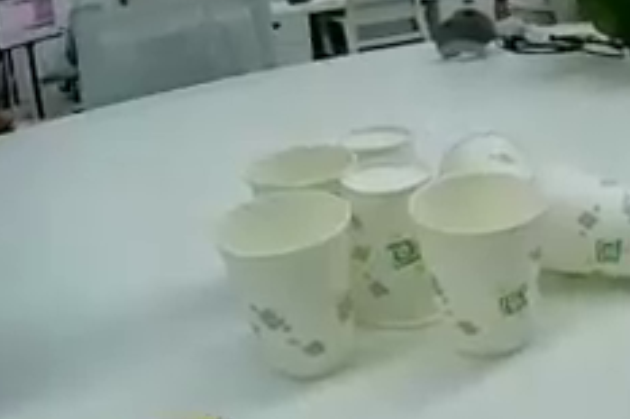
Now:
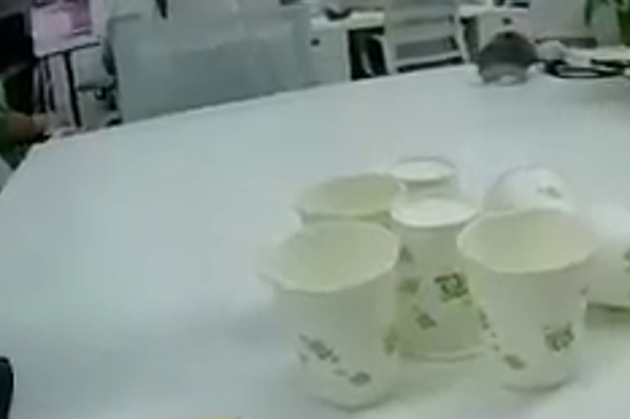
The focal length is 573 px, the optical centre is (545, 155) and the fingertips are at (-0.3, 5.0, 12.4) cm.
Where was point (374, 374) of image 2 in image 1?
[328, 343]
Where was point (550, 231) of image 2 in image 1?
[499, 193]
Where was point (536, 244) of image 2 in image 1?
[485, 206]
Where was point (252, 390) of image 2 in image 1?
[209, 365]
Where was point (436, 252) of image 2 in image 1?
[387, 218]
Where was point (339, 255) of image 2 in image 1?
[289, 223]
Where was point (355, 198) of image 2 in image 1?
[307, 169]
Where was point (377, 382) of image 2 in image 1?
[331, 351]
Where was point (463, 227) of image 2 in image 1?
[412, 191]
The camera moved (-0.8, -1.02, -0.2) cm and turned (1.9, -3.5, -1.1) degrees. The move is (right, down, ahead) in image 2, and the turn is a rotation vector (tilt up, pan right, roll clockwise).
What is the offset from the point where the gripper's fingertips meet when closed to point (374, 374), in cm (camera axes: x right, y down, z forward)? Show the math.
In image 1: (328, 343)
Lens distortion: too large to triangulate
Depth by eye: about 27.5 cm
Right of the camera: about -9.0 cm
Down from the camera: about 11.5 cm
From the fingertips = (right, down, depth) - fingertips = (-9.0, 11.5, 27.5) - (-0.3, 5.0, 12.4) = (-8.7, 6.5, 15.1) cm
Would the fingertips close on that exact spot? no
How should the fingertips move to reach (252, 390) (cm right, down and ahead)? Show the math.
In image 1: (209, 365)
Lens distortion: too large to triangulate
Depth by eye: about 28.3 cm
Right of the camera: about -17.1 cm
Down from the camera: about 13.8 cm
From the fingertips = (right, down, depth) - fingertips = (-17.1, 13.8, 28.3) - (-0.3, 5.0, 12.4) = (-16.8, 8.8, 15.9) cm
Would the fingertips close on that exact spot? no
